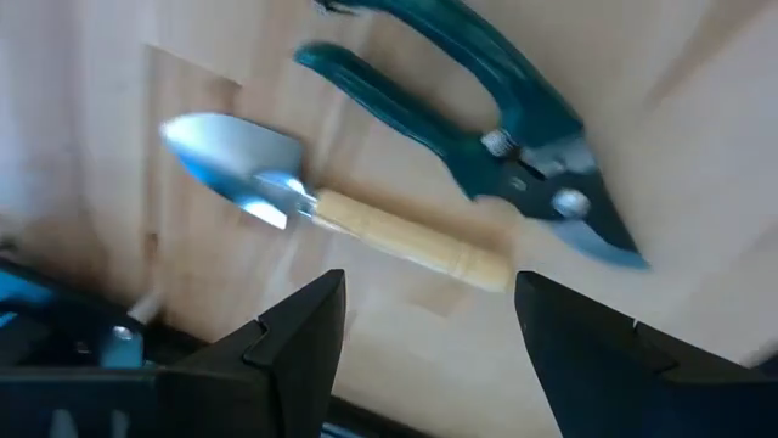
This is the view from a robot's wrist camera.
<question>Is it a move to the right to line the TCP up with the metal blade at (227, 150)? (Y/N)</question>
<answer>N.</answer>
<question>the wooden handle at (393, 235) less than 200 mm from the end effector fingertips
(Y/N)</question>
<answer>Y.</answer>
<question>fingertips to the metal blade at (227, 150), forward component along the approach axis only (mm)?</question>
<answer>85 mm.</answer>
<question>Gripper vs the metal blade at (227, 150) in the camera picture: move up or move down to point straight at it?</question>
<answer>Up.</answer>
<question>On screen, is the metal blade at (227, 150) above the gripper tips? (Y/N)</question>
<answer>Y.</answer>
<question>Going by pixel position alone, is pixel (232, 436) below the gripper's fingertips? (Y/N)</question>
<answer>Y.</answer>
